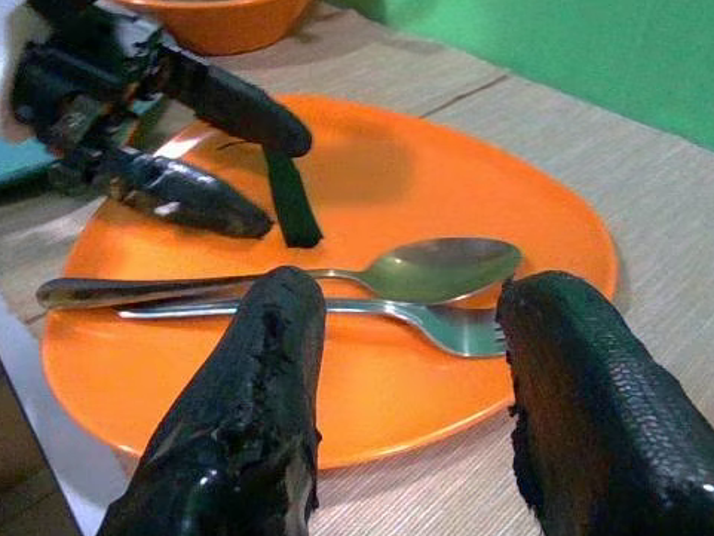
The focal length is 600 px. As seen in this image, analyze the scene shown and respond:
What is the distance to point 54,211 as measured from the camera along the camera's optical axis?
314mm

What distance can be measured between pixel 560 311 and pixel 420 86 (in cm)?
34.8

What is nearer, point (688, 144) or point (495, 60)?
point (688, 144)

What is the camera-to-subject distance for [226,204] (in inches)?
10.46

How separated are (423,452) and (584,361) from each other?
14.3 centimetres

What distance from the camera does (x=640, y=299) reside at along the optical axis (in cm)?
25.1

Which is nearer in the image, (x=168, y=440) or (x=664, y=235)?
(x=168, y=440)

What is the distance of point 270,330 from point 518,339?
0.039 m

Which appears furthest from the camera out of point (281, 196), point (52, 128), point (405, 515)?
point (281, 196)

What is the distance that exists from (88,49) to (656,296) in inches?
9.98

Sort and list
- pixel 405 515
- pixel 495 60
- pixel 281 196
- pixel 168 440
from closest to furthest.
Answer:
pixel 168 440 < pixel 405 515 < pixel 281 196 < pixel 495 60

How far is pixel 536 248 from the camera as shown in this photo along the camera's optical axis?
0.852ft

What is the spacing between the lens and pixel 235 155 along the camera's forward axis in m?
0.324

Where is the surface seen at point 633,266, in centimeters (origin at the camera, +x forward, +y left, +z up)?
(26.6, -12.3, 0.1)

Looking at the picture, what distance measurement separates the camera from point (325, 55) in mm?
449

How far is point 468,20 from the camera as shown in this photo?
425mm

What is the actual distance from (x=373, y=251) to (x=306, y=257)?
0.097 feet

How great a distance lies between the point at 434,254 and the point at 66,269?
6.25 inches

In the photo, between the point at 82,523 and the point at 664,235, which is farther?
the point at 664,235

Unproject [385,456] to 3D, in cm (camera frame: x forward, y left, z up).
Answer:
(20.5, -1.0, -6.3)

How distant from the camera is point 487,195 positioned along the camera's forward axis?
29.1 centimetres

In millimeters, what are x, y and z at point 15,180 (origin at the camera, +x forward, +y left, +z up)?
(325, 182, 47)

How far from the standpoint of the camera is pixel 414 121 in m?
0.335
